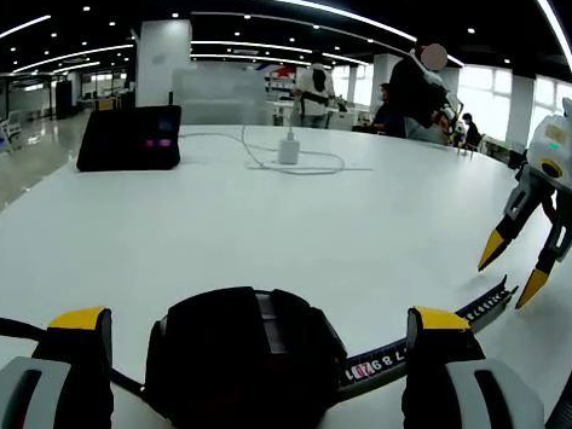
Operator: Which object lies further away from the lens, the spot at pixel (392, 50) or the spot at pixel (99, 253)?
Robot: the spot at pixel (392, 50)
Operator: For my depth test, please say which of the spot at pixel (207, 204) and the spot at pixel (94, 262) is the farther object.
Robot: the spot at pixel (207, 204)
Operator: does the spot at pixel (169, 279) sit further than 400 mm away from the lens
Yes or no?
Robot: no
